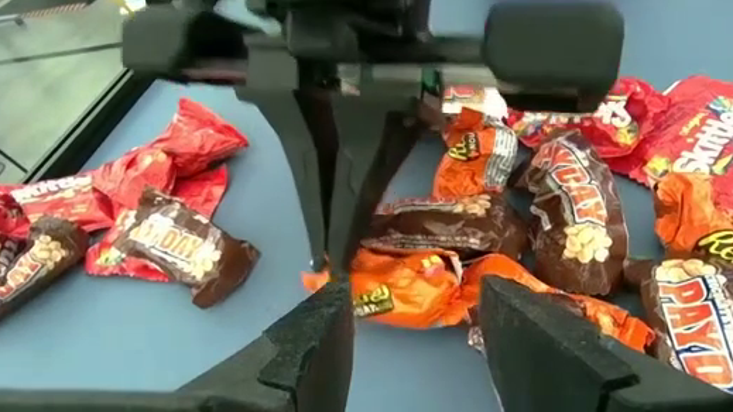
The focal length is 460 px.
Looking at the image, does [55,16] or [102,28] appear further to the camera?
[55,16]

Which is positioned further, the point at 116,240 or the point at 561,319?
the point at 116,240

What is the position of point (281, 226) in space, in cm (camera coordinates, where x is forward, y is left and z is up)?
(25.5, 4.7, -1.2)

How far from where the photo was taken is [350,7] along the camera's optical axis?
6.16 inches

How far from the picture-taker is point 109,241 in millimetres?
277

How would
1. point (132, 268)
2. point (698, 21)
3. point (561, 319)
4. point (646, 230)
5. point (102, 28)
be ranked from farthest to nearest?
point (102, 28)
point (698, 21)
point (132, 268)
point (646, 230)
point (561, 319)

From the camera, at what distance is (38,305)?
26.4cm

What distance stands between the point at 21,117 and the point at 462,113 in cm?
315.9

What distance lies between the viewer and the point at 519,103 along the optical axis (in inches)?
7.22

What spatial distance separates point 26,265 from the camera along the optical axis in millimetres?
255

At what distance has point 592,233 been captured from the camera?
0.168 m

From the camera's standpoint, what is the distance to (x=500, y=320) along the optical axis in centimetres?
9.0

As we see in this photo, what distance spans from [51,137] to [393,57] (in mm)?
2762

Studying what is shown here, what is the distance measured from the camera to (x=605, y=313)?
0.155 m

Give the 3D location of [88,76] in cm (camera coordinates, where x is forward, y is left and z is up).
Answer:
(277.8, 166.1, 77.1)

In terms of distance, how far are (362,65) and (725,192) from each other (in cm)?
16.1

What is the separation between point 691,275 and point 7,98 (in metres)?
3.673

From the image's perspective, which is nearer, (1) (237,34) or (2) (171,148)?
(1) (237,34)

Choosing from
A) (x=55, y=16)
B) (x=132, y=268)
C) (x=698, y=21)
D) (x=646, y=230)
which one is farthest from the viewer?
(x=55, y=16)

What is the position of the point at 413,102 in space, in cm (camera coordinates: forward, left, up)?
(15.4, -1.6, 3.5)

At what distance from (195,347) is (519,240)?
0.513 feet

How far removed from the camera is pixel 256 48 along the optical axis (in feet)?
0.576

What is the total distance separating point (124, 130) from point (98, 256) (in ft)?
0.472
